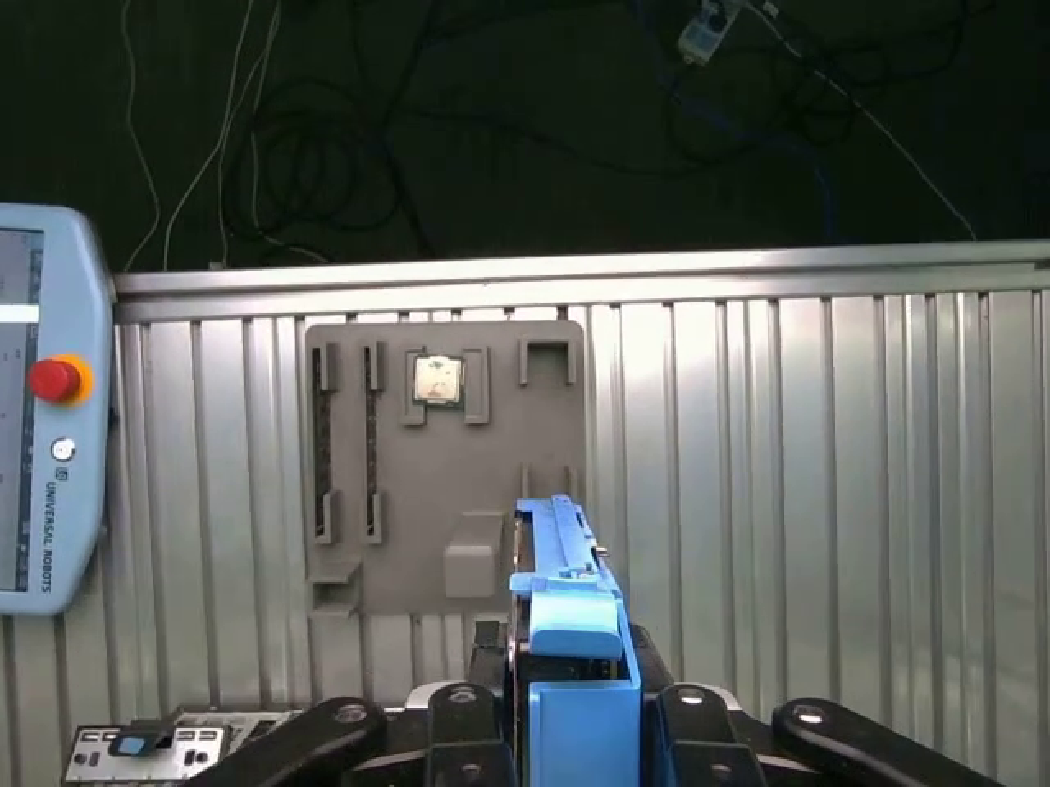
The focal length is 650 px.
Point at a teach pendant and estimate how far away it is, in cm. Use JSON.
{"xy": [43, 427], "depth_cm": 45.6}
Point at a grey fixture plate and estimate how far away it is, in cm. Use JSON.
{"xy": [396, 474], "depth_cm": 48.5}
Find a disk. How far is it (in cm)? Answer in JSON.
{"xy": [565, 599], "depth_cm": 13.7}
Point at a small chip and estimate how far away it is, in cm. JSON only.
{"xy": [437, 377], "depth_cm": 47.0}
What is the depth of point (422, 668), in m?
0.497
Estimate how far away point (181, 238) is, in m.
1.323
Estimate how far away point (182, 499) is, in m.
0.494
